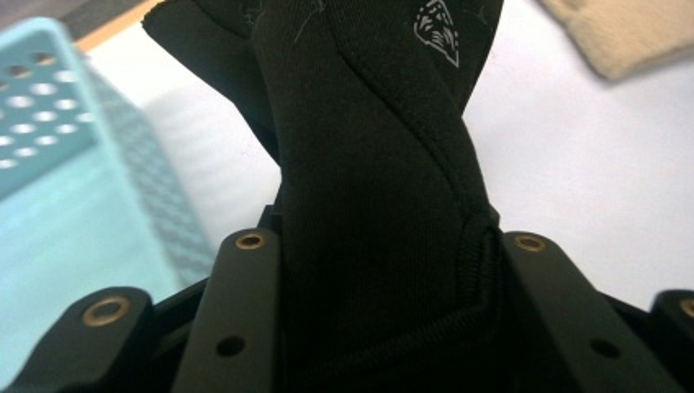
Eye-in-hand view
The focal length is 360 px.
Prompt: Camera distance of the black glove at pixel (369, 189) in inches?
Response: 3.0 inches

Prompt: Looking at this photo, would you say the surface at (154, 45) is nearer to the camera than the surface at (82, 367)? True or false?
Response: False

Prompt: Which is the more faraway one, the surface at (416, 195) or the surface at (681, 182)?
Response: The surface at (681, 182)

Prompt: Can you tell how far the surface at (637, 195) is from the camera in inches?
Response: 8.4 inches

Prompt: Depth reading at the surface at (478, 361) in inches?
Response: 2.7 inches

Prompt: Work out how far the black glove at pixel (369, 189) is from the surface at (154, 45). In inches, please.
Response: 11.2 inches

